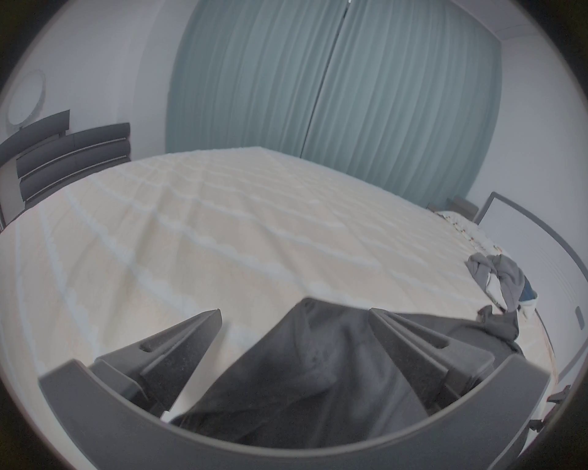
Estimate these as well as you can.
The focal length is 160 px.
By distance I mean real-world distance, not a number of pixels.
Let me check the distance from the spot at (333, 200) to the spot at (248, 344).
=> Somewhere around 38.0 centimetres.
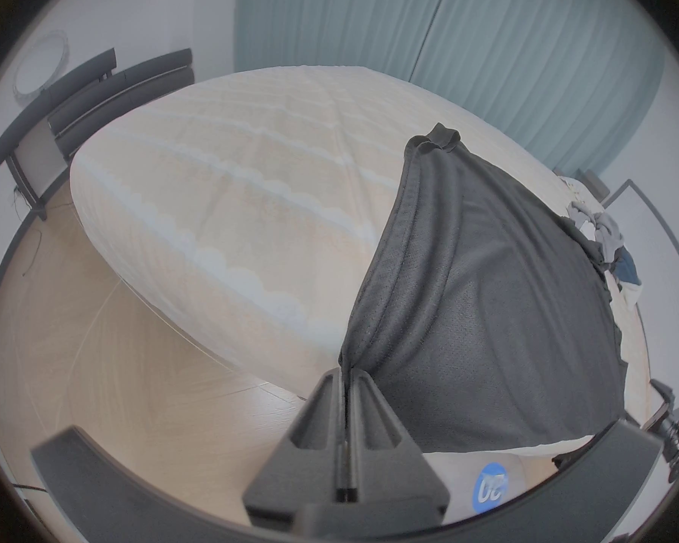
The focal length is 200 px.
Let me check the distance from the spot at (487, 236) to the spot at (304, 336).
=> Somewhere around 17.9 centimetres.
